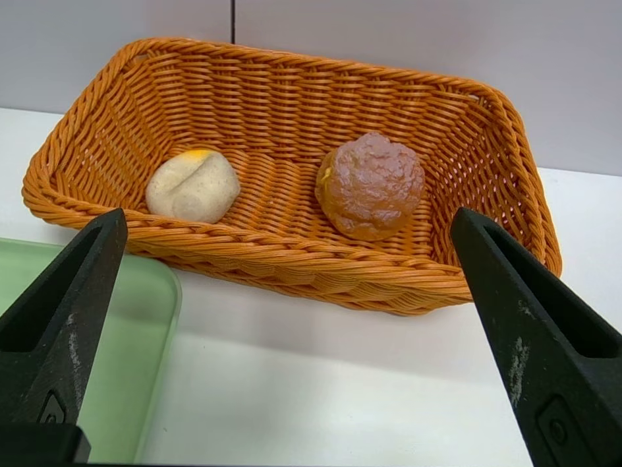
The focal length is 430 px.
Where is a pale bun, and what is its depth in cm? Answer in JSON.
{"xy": [194, 185], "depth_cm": 29.3}
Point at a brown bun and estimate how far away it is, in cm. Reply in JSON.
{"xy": [369, 183], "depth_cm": 28.2}
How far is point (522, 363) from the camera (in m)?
0.09
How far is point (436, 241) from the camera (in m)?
0.32
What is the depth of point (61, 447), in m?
0.06
